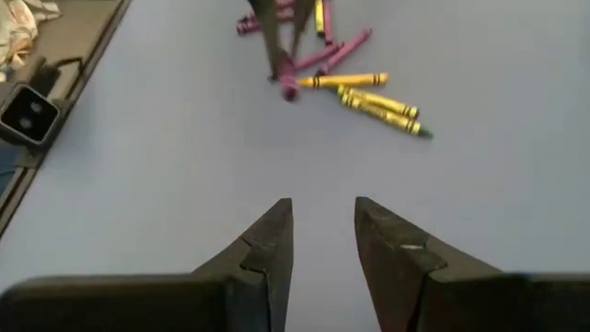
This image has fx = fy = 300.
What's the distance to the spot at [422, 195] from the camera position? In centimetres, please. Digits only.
25.3
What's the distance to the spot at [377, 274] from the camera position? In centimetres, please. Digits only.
8.3
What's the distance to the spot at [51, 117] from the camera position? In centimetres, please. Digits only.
29.2
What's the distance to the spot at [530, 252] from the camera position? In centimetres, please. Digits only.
22.9
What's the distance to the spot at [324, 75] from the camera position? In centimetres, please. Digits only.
31.3
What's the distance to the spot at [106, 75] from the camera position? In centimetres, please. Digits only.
33.6
